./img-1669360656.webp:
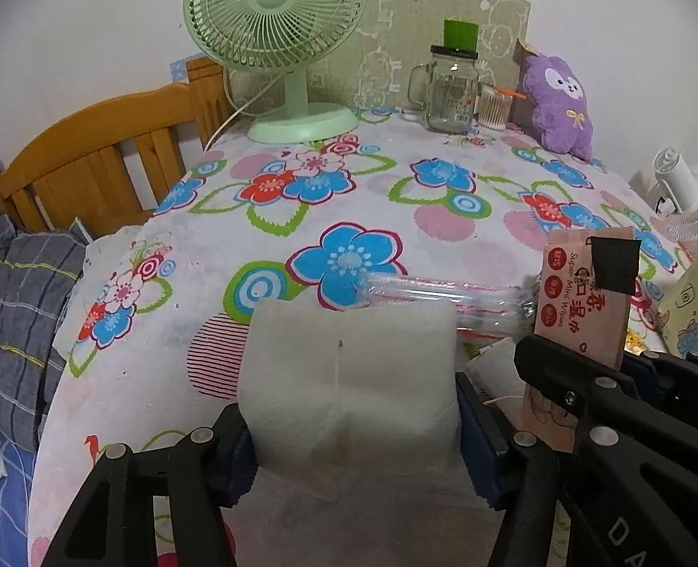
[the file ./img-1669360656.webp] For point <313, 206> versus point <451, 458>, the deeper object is point <313, 206>.
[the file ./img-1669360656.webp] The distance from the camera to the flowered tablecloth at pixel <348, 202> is 0.279 meters.
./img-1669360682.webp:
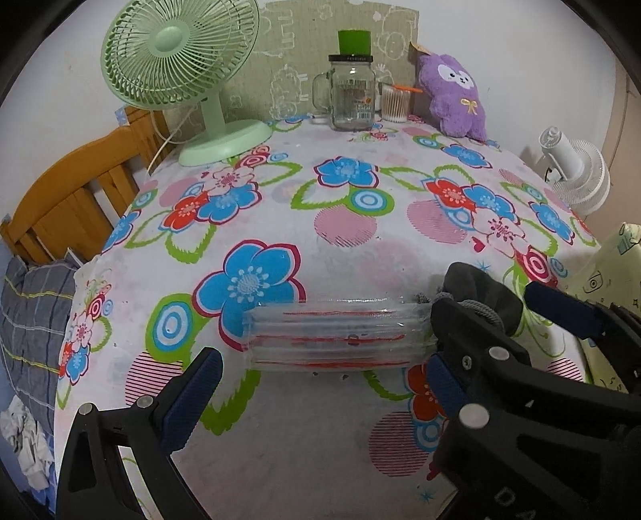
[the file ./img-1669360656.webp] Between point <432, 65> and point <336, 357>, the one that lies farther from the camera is point <432, 65>.
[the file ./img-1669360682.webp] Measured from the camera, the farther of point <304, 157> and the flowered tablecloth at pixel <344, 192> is point <304, 157>.
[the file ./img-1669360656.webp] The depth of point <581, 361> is 0.078 meters.
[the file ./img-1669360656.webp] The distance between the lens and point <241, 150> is 0.390 meters.
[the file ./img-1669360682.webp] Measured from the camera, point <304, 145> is 0.325 meters away.
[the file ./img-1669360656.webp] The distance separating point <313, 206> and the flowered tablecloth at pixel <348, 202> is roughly 0.032 meters.
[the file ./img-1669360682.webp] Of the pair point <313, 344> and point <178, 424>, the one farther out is point <313, 344>.
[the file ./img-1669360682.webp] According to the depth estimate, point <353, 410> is 0.118 meters from the camera.
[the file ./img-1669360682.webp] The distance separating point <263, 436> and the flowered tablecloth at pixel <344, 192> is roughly 0.222 meters.
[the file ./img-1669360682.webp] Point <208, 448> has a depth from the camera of 0.103 meters.
